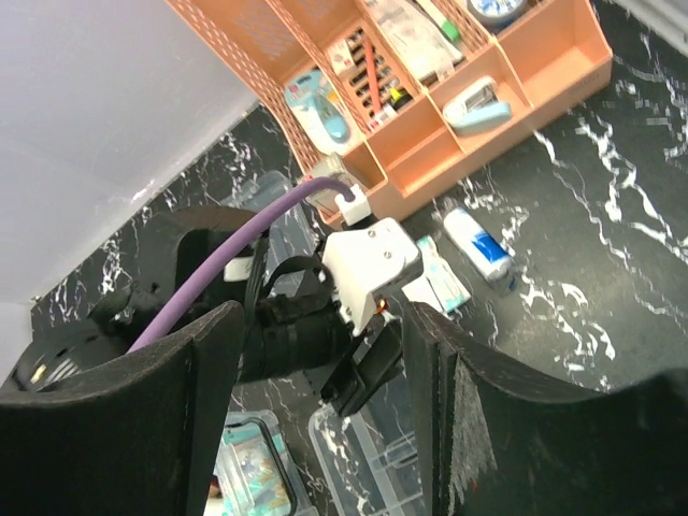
(1) Looking at this photo, what's the depth of the point at x=352, y=497? (in metres)
Solution: 0.464
(2) What's the range from the camera to the point at x=454, y=384? (in metres)
Solution: 0.087
(3) Is it the case that the point at x=204, y=306 lies farther from the camera than the point at x=1, y=364?
Solution: Nope
(4) Estimate the distance from the camera to the point at x=610, y=115. (in metres)
Solution: 0.430
(5) How far off is the point at x=6, y=238 from whoever took this picture? (in metres)
Solution: 0.761
(6) Checking: how far is the point at x=628, y=161 from my camera right now? (in metres)
Solution: 0.412
